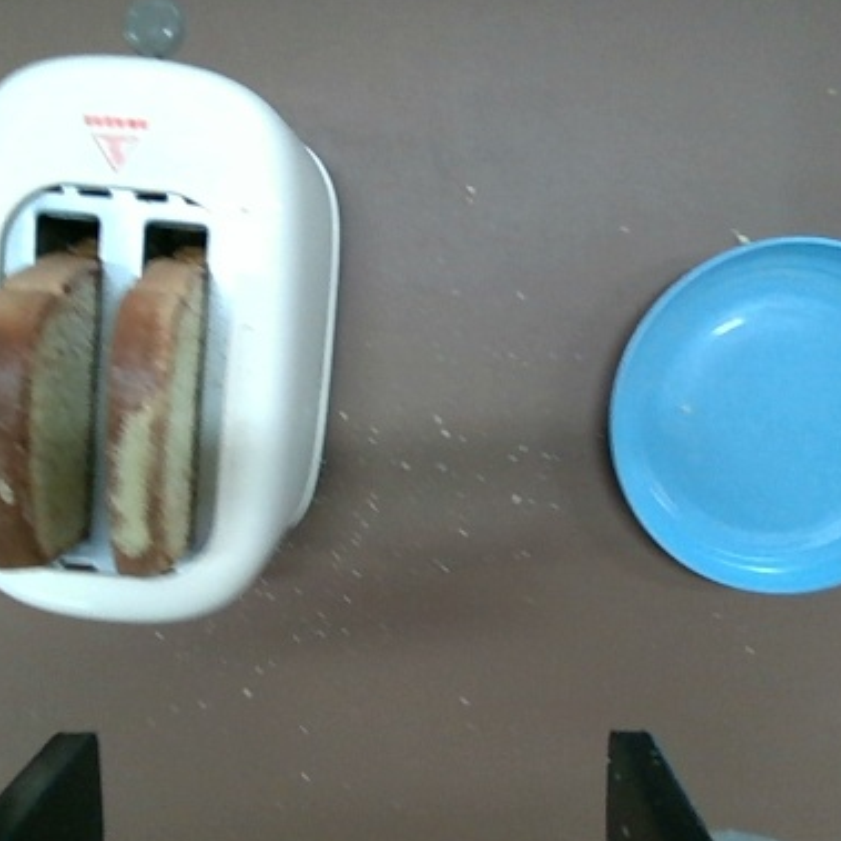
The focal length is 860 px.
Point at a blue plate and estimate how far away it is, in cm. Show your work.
Pixel: (795, 409)
Edge pixels: (792, 238), (792, 591)
Apparent span = 591 - 238 = 353 px
Real span: about 19.8 cm
Distance from the camera = focal length * real span / apparent span = 860 * 19.8 / 353 = 48.2 cm
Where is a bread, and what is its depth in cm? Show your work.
Pixel: (32, 371)
Edge pixels: (24, 568), (37, 262)
Apparent span = sqrt((37 - 24)^2 + (568 - 262)^2) = 306 px
Real span: about 10.4 cm
Distance from the camera = focal length * real span / apparent span = 860 * 10.4 / 306 = 29.2 cm
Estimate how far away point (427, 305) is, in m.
0.49
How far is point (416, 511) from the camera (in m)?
0.50
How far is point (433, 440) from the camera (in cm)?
49.8
